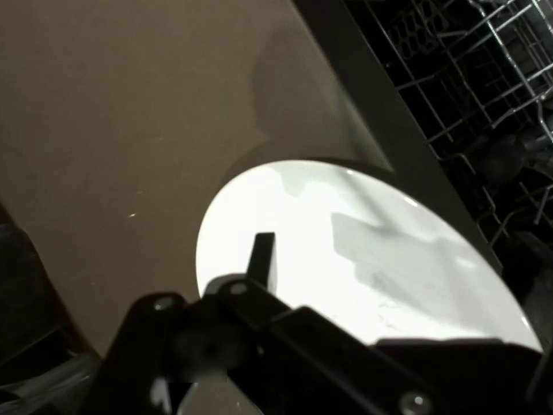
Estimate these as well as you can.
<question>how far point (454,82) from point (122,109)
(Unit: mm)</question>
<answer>Best guess: 335 millimetres.</answer>
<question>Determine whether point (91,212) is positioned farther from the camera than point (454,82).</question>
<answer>No.</answer>
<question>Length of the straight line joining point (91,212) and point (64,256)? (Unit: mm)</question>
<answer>About 113 millimetres apart.</answer>
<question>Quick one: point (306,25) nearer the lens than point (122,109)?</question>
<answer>Yes.</answer>
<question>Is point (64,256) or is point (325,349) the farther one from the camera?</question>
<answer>Point (64,256), it's more distant.</answer>
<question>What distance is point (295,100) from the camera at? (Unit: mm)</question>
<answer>Point (295,100) sits about 191 millimetres away.</answer>
